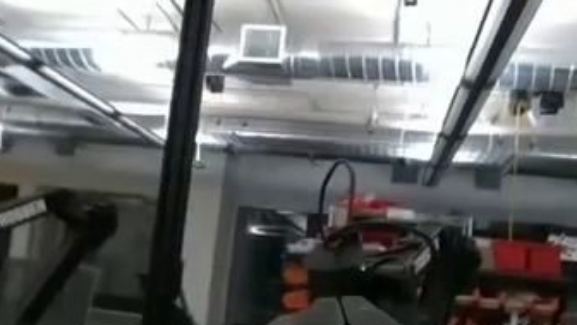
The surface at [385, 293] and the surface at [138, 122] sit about 4.98 m from each other.
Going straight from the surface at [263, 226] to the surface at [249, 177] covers 0.48 m.
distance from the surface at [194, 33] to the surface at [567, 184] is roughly 4.93 m
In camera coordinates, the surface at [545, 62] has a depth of 3.92 m.
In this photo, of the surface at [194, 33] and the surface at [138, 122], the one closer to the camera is the surface at [194, 33].
